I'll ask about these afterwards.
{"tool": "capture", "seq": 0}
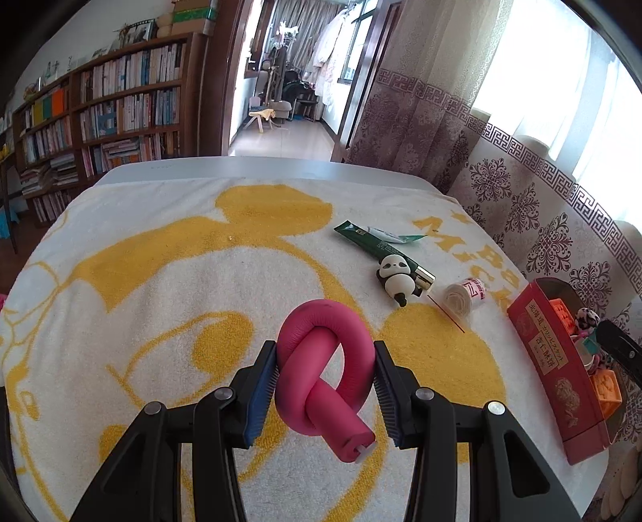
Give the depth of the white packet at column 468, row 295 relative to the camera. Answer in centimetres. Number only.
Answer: 20.8
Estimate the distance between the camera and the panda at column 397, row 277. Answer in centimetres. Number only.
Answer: 22.4
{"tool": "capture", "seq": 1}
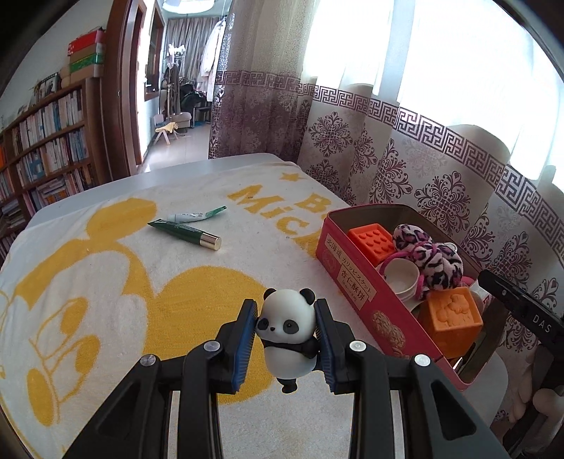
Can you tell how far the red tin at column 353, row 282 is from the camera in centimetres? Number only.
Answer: 21.6
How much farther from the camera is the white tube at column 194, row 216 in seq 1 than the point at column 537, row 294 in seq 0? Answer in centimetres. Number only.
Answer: 9.7
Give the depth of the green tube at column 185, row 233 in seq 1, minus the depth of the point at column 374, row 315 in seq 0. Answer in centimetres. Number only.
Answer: 5.4
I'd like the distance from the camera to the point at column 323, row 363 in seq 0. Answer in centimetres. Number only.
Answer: 10.2
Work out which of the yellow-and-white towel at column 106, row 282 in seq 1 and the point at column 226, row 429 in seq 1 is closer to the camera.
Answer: point at column 226, row 429 in seq 1
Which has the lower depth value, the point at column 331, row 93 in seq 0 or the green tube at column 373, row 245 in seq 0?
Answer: green tube at column 373, row 245 in seq 0
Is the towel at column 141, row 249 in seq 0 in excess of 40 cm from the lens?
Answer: nope
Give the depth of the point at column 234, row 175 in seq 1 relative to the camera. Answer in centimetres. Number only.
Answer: 44.9
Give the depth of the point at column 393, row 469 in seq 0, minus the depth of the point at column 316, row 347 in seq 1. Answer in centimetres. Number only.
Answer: 2.9
